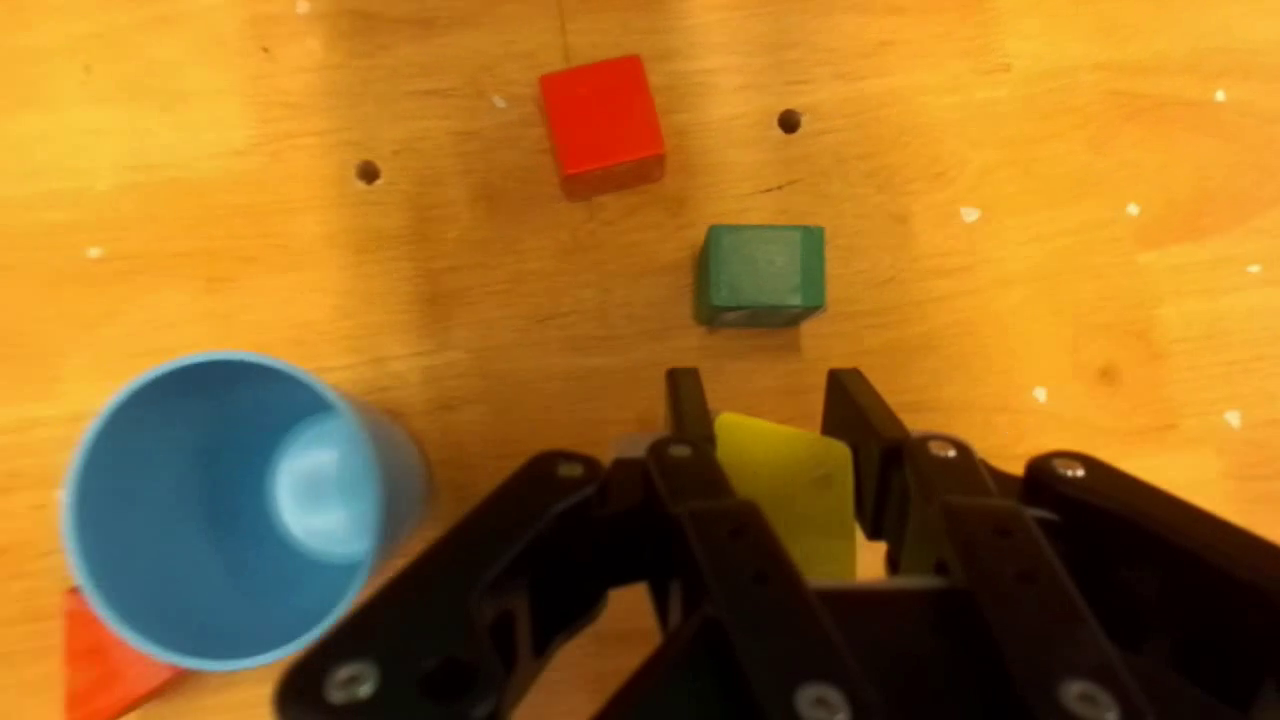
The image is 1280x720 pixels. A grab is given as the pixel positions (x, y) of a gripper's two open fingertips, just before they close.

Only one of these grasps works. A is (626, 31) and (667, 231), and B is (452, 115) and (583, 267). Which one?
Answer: A

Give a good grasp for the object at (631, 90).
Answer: [[523, 158], [681, 122]]

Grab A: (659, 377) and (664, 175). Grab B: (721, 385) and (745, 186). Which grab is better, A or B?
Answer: B

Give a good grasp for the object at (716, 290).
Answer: [[749, 219], [754, 352]]

